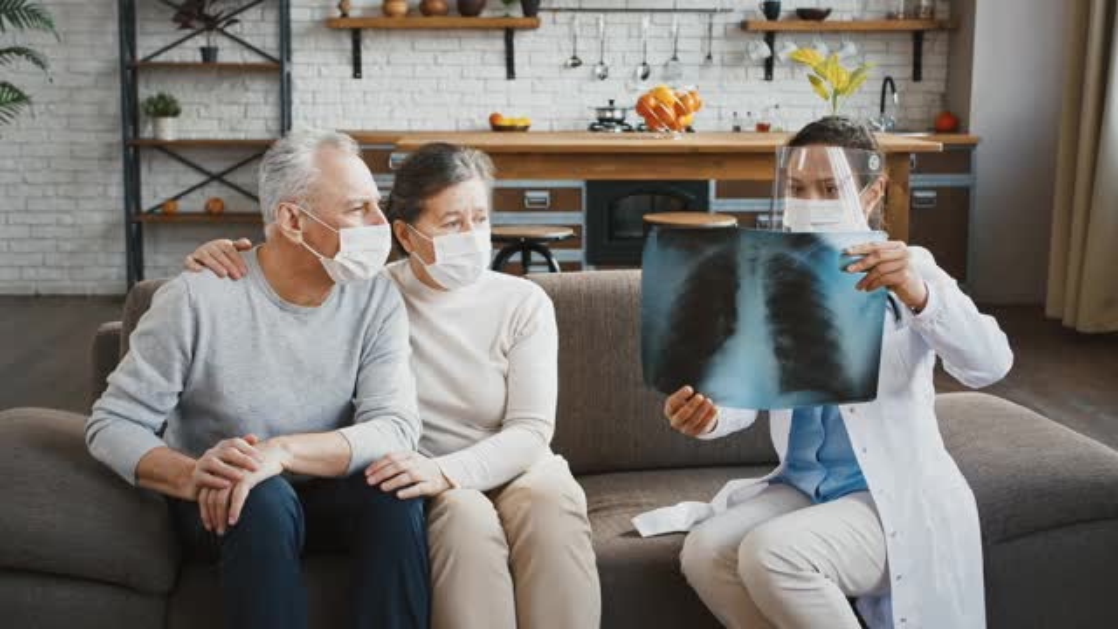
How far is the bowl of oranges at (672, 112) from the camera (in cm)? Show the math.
Edge pixels: (634, 107), (702, 107)
Real span ~ 31.1 cm
Span in pixels = 702 - 634 = 68 px
Focal length ~ 1330 px
Depth = focal length * real span / span in pixels = 1330 * 31.1 / 68 = 608.3 cm
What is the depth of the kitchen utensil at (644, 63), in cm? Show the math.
Edge pixels: (643, 17), (643, 81)
Real span ~ 35.5 cm
Span in pixels = 81 - 17 = 64 px
Depth = focal length * real span / span in pixels = 1330 * 35.5 / 64 = 737.7 cm
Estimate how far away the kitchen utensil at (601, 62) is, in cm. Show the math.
Edge pixels: (601, 16), (600, 80)
Real span ~ 35.7 cm
Span in pixels = sqrt((601 - 600)**2 + (80 - 16)**2) = 64 px
Depth = focal length * real span / span in pixels = 1330 * 35.7 / 64 = 741.9 cm
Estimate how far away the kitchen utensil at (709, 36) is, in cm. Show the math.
Edge pixels: (709, 14), (709, 64)
Real span ~ 28.1 cm
Span in pixels = 64 - 14 = 50 px
Depth = focal length * real span / span in pixels = 1330 * 28.1 / 50 = 747.5 cm
